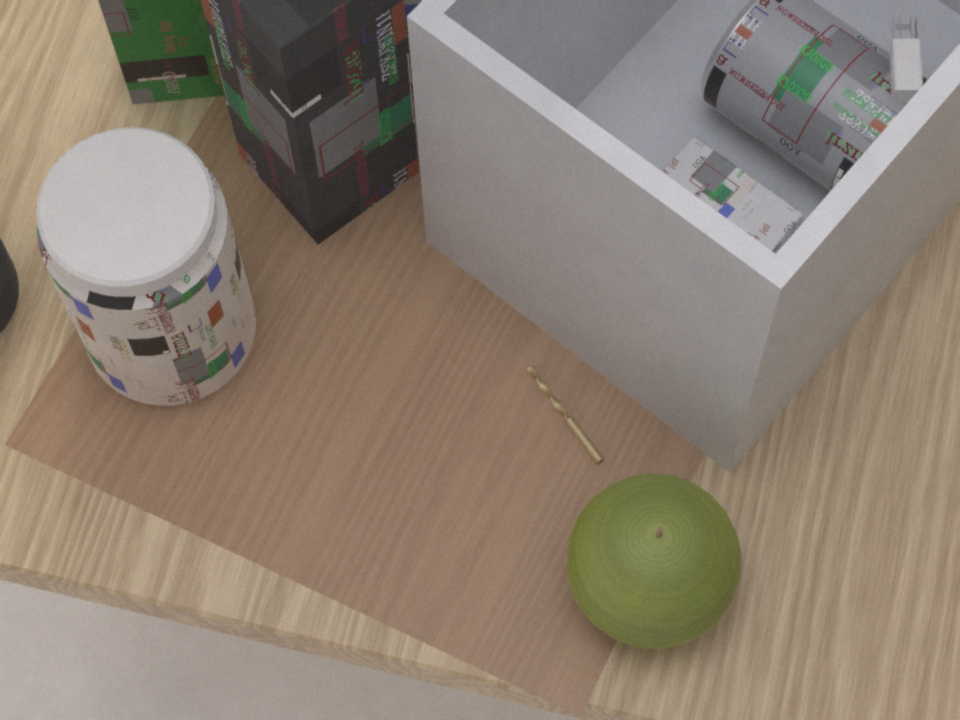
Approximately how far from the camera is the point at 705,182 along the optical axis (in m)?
1.084

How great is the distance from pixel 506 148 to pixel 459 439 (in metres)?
0.185

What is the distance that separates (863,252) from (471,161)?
7.26 inches

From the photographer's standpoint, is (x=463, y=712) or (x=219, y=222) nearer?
(x=219, y=222)

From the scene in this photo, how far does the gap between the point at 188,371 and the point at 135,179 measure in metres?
0.115

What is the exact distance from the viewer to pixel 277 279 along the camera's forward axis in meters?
1.099

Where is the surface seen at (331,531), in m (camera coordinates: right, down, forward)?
(-0.073, 0.085, 1.046)

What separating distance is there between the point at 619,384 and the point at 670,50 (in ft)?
0.652

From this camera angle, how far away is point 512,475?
3.465ft

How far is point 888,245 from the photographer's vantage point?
1.009 metres

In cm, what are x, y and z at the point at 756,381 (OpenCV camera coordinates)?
(12.4, 1.0, 94.7)

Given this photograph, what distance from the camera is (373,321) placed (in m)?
1.089

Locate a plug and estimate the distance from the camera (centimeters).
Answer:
[905,58], 104.3 centimeters

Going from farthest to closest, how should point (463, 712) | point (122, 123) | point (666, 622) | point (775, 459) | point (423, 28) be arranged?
point (463, 712) > point (122, 123) > point (775, 459) > point (666, 622) > point (423, 28)

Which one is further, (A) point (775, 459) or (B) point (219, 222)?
(A) point (775, 459)

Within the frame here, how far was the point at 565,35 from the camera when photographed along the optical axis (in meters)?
1.046

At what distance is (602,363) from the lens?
106.2 centimetres

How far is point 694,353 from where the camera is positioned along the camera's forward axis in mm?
968
